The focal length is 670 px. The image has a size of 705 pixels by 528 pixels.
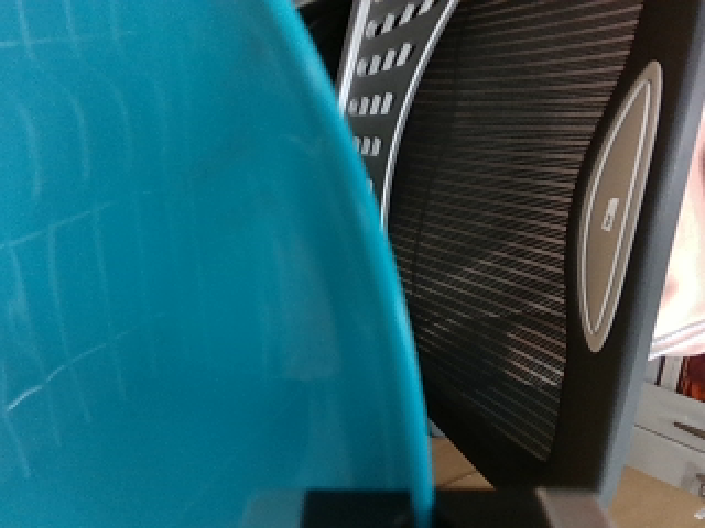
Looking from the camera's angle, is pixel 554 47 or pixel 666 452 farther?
pixel 666 452

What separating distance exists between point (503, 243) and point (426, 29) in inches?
7.63

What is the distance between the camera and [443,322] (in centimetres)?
62.1

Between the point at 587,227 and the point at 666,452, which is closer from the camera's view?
the point at 587,227

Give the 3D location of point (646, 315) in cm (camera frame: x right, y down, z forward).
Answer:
(17.1, 3.2, 40.9)

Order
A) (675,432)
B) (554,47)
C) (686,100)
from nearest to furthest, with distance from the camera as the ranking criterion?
(686,100) < (554,47) < (675,432)

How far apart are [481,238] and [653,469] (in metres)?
1.36

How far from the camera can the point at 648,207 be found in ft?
1.30

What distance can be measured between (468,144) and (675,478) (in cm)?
139.1

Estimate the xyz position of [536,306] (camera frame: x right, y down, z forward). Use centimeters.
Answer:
(13.5, 3.5, 52.7)

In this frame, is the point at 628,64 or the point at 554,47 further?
the point at 554,47

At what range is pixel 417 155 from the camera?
649 mm

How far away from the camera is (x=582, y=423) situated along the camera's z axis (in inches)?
17.34

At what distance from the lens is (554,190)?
52.5cm

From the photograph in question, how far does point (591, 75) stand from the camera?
0.49m

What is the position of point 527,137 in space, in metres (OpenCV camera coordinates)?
(0.133, -0.102, 0.549)

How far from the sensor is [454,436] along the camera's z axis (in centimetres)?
58.9

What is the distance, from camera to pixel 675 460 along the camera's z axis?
1657mm

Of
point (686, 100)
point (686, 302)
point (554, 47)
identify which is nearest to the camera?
point (686, 100)

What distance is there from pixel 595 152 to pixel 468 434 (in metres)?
0.27

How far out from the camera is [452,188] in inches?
24.18

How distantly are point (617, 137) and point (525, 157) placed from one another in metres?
0.14

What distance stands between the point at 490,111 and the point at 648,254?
23.2 centimetres
